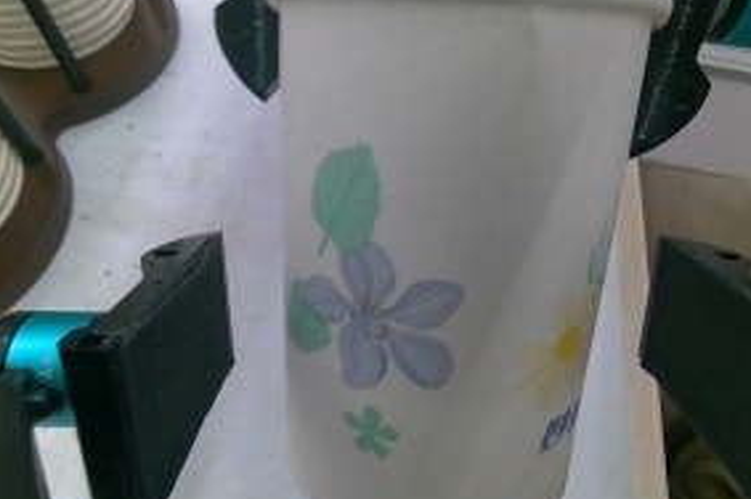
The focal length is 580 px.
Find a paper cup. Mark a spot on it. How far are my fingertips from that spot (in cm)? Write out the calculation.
Where the fingertips would meet: at (434, 301), depth ≈ 11.4 cm
Paper cup: at (460, 70), depth ≈ 5.6 cm
Ahead = object depth − fingertip depth = 5.6 − 11.4 = -5.8 cm
Right of the fingertips ≈ -0.2 cm
Down from the fingertips ≈ -2.6 cm
Straight-line distance = √(ahead² + right² + down²) = √((-5.8)² + (-0.2)² + (-2.6)²) = 6.4 cm
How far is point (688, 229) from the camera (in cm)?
31.3
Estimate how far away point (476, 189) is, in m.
0.06
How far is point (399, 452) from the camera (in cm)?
7.6
